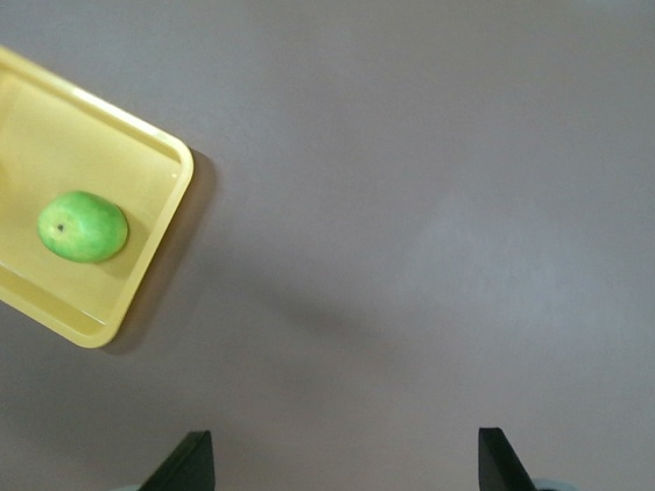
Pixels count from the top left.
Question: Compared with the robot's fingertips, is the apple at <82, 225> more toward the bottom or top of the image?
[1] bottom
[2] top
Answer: 2

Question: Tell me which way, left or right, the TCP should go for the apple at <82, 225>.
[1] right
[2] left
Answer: 2

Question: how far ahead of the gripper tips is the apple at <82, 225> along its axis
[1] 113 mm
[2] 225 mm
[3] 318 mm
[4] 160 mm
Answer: 3

